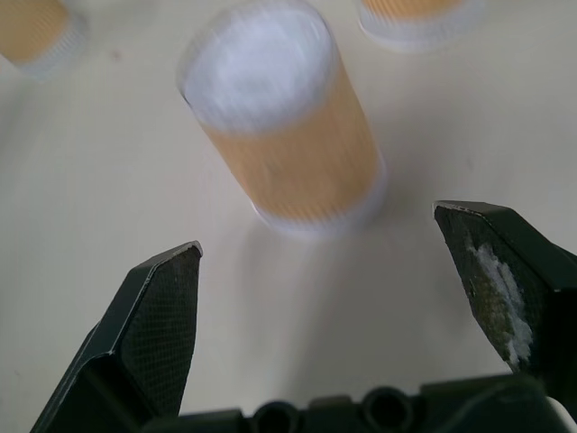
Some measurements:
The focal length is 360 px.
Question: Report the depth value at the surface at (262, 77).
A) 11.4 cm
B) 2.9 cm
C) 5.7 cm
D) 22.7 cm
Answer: A) 11.4 cm

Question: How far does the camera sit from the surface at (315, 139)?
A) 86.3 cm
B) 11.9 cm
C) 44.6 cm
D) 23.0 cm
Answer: B) 11.9 cm

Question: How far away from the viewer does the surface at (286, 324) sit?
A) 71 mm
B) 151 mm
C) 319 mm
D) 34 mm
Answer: B) 151 mm

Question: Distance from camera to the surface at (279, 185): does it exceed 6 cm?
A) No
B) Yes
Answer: B) Yes

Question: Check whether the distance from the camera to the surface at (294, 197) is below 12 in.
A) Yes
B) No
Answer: A) Yes

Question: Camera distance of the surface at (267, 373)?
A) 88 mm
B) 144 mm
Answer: B) 144 mm

